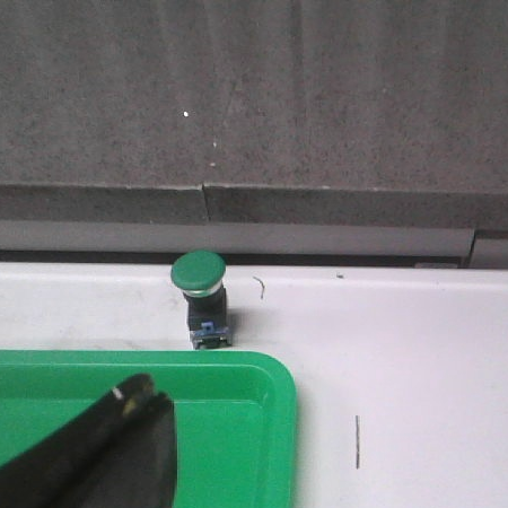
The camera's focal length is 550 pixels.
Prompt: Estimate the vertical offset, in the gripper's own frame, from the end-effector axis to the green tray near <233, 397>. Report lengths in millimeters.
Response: 165 down

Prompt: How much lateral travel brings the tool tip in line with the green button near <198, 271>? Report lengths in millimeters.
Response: 103 left

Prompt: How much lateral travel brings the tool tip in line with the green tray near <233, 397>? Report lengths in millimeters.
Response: 79 left

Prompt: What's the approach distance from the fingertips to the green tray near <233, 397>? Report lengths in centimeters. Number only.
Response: 24.2

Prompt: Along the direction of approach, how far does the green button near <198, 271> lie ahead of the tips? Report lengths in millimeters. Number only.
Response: 268

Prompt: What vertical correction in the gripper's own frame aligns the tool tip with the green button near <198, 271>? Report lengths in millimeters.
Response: 77 down

